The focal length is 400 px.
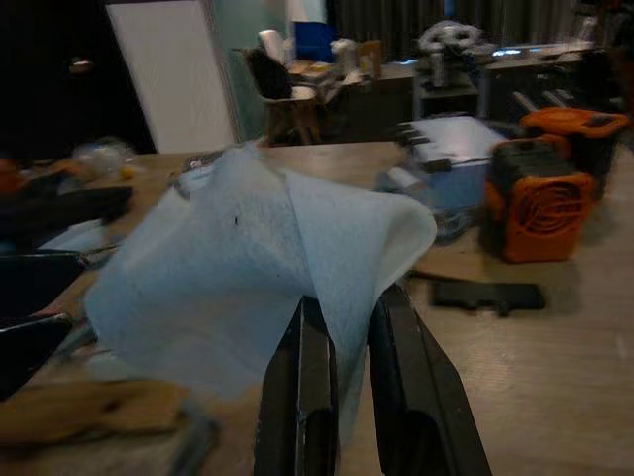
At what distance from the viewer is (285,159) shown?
649 mm

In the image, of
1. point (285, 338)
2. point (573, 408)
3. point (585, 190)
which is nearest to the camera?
point (285, 338)

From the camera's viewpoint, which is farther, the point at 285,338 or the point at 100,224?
the point at 100,224

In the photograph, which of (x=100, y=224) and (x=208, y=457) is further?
(x=100, y=224)

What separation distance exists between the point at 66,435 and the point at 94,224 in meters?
0.303

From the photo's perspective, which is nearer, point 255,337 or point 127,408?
point 255,337

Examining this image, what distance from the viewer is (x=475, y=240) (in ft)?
1.162

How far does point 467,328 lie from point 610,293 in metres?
0.107

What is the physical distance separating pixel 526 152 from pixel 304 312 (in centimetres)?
29.9

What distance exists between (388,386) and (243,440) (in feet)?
0.588

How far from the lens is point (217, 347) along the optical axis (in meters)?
0.130

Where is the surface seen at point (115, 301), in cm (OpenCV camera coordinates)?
(-6.1, 2.1, 12.2)

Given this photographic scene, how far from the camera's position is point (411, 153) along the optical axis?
0.442 meters

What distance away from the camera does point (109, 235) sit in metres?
0.468

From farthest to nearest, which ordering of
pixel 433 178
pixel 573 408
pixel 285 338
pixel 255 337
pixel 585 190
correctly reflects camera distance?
pixel 433 178
pixel 585 190
pixel 573 408
pixel 255 337
pixel 285 338

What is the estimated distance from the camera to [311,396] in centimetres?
6.7

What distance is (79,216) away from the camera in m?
0.481

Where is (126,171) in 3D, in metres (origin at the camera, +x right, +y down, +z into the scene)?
(-0.326, -0.105, 0.686)

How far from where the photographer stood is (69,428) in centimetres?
24.0

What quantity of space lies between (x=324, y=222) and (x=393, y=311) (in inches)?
1.03

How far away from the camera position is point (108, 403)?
251mm

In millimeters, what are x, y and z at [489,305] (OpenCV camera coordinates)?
(123, 52, 285)

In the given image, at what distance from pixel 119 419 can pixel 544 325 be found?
0.274 metres
